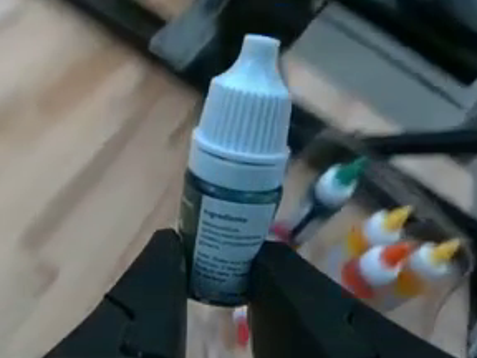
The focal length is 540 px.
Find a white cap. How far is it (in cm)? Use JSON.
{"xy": [240, 153], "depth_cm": 8.8}
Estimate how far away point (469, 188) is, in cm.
68.0
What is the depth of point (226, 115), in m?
0.088
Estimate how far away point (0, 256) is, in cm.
40.5
